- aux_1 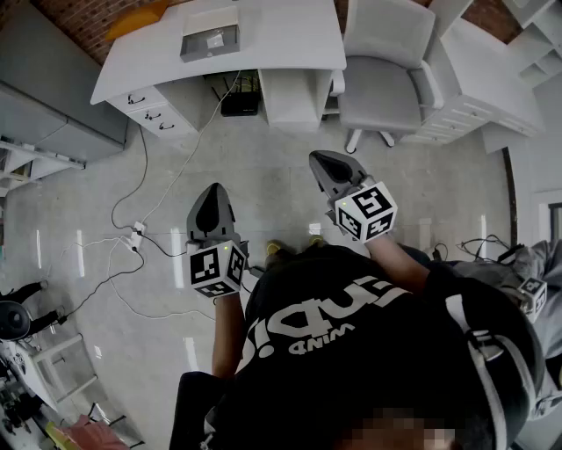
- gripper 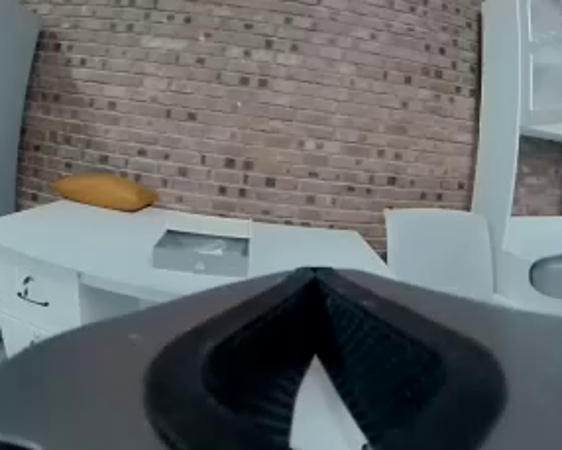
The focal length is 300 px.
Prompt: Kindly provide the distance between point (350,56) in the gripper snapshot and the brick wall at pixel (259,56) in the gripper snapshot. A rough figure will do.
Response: Around 40 centimeters

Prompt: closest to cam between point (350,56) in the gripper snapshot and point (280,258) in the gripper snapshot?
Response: Point (280,258) in the gripper snapshot

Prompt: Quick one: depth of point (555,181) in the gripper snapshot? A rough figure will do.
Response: Around 135 centimeters

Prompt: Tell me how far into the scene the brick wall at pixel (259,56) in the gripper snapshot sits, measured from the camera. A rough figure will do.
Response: Around 110 centimeters

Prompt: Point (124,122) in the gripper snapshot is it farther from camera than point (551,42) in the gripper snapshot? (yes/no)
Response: Yes

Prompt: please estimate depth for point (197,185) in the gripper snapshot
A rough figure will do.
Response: Around 124 centimeters

